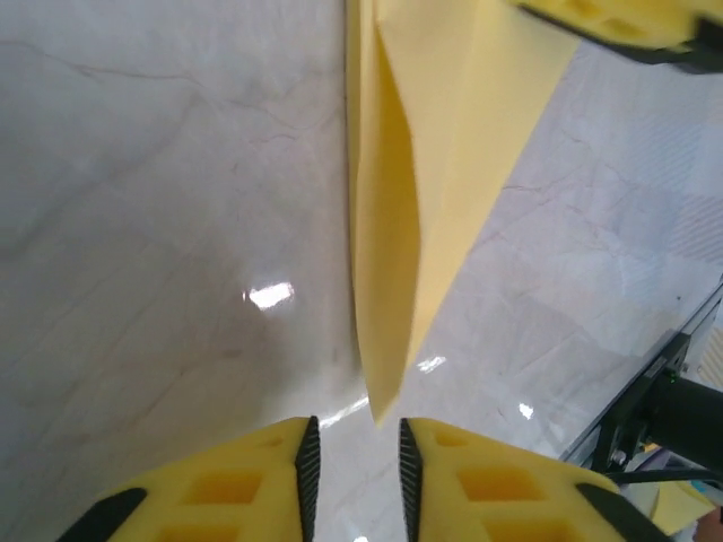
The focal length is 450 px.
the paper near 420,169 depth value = 11cm
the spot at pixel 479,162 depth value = 12cm
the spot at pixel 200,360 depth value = 8cm
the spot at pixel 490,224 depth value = 14cm
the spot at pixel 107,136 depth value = 6cm
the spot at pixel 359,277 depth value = 10cm
